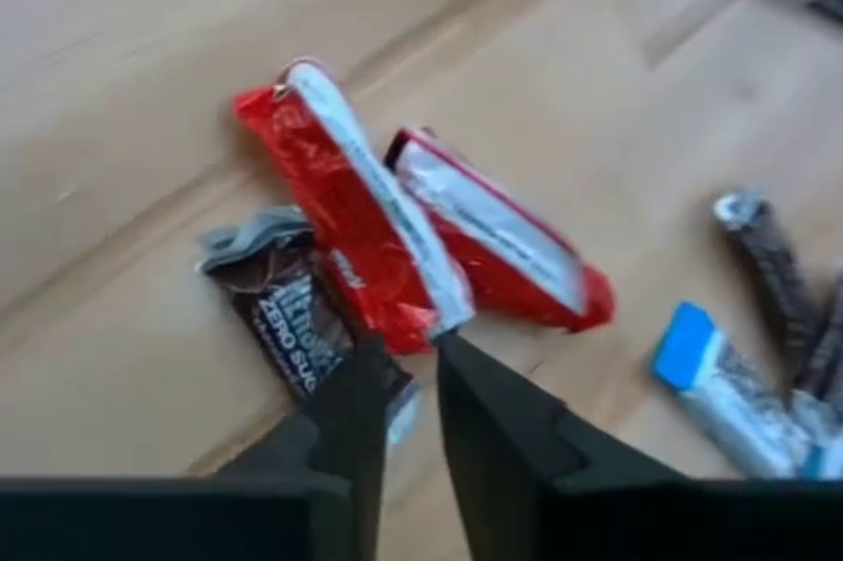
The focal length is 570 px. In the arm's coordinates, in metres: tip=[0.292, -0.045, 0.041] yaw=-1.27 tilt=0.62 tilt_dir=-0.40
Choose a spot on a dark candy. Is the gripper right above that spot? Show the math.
Dark candy: at (287, 299)
Spot straight below the gripper: (330, 349)
Gap right in the image ≈ -0.012 m
Gap up in the image ≈ 0.013 m
Image right, in the arm's axes = (cos(yaw), sin(yaw)) = (cos(-1.27), sin(-1.27)) = (0.296, -0.955)
Image up, in the arm's axes = (-sin(yaw), cos(yaw)) = (0.955, 0.296)
Move = gap right × image right + gap up × image up = -0.012 × (0.296, -0.955) + 0.013 × (0.955, 0.296) = (0.009, 0.015) m
Goal = tip + move = (0.292, -0.045) + (0.009, 0.015) = (0.301, -0.030) m
Length of the move = √(0.009² + 0.015²) = 0.017 m
Lined up (within 0.02 m)? 0.017 < 0.02, so yes
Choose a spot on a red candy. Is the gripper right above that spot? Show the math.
Red candy: at (348, 221)
Spot straight below the gripper: (330, 349)
Gap right in the image ≈ 0.003 m
Gap up in the image ≈ 0.033 m
Image right, in the arm's axes = (cos(yaw), sin(yaw)) = (cos(-1.27), sin(-1.27)) = (0.296, -0.955)
Image up, in the arm's axes = (-sin(yaw), cos(yaw)) = (0.955, 0.296)
Move = gap right × image right + gap up × image up = 0.003 × (0.296, -0.955) + 0.033 × (0.955, 0.296) = (0.032, 0.007) m
Goal = tip + move = (0.292, -0.045) + (0.032, 0.007) = (0.324, -0.038) m
Length of the move = √(0.032² + 0.007²) = 0.033 m
Lined up (within 0.02 m)? 0.033 ≥ 0.02, so no
